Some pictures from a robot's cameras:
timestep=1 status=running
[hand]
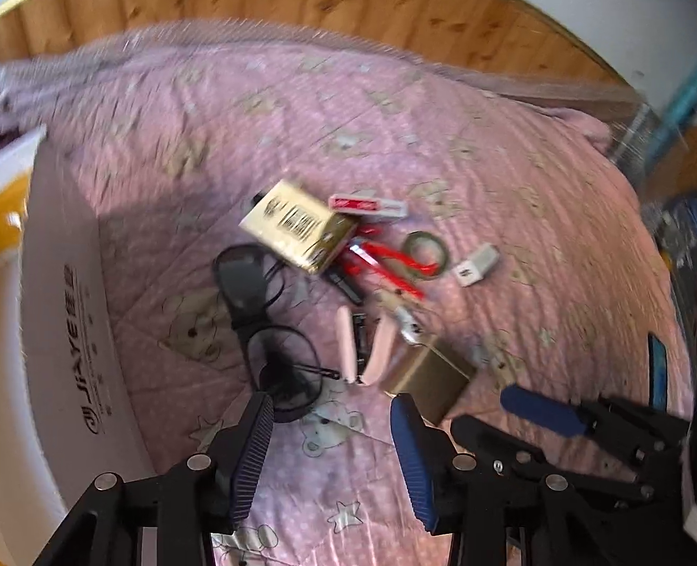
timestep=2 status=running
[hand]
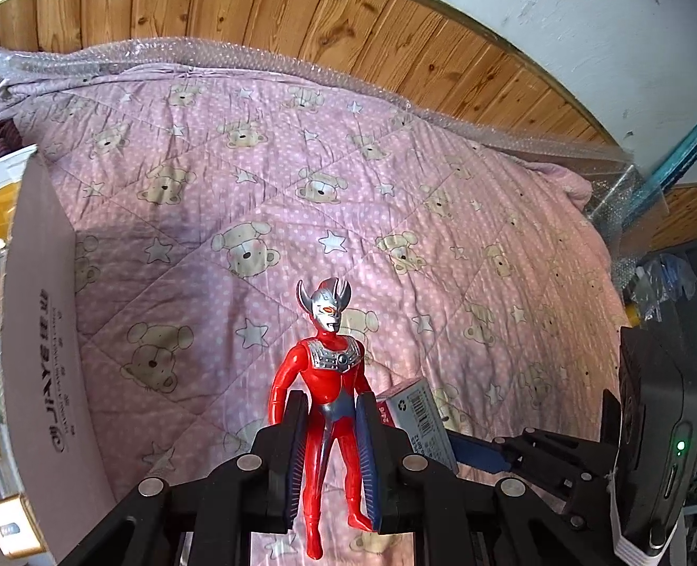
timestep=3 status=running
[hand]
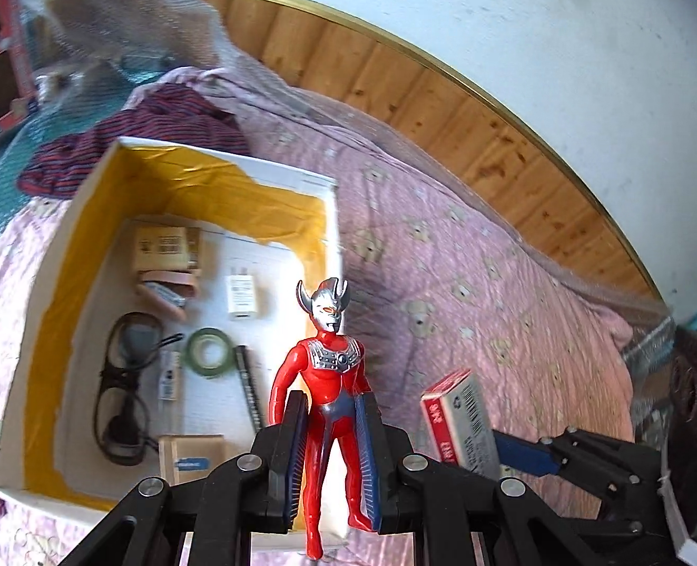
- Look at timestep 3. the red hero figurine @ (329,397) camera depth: 112 millimetres
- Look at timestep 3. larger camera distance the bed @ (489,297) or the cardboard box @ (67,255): the bed
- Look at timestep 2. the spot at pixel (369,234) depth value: 370 millimetres
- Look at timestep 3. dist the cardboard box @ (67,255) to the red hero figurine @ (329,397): 242 millimetres
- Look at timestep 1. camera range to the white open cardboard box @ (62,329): 125 millimetres
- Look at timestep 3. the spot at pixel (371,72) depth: 497 millimetres
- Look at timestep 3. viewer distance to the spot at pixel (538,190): 597 millimetres
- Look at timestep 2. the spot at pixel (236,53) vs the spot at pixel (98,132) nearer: the spot at pixel (98,132)
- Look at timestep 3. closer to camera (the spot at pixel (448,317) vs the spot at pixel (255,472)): the spot at pixel (255,472)
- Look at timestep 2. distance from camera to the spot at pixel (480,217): 481 millimetres
